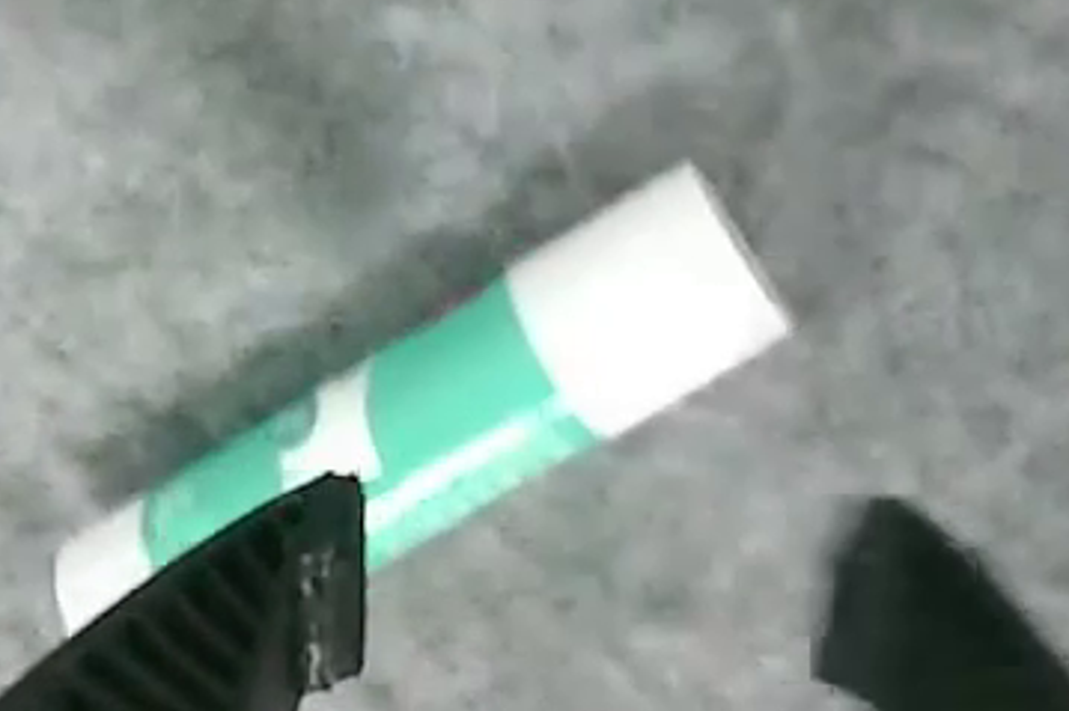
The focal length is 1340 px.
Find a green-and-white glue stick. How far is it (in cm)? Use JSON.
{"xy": [641, 304], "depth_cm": 12.4}
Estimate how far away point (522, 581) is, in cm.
16.5
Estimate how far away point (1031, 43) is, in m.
0.13
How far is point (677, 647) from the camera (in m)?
0.17
